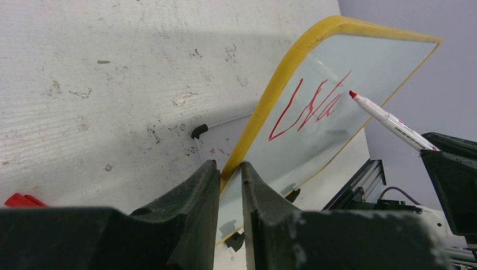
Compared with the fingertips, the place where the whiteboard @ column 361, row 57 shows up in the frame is higher.
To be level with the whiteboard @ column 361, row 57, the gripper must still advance 6.3cm.
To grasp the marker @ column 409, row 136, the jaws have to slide right.
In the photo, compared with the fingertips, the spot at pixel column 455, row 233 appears lower.
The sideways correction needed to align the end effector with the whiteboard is 8.8cm to the right.
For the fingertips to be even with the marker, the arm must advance 3.9cm.
